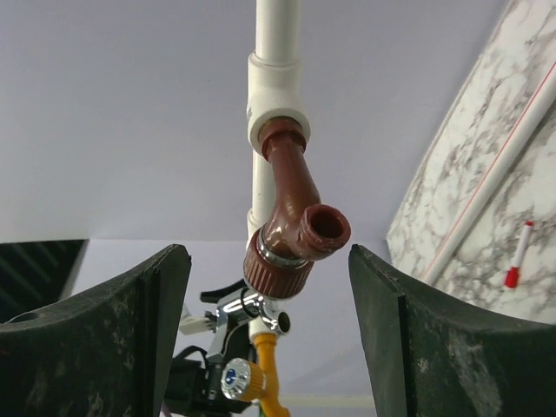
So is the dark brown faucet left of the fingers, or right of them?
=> right
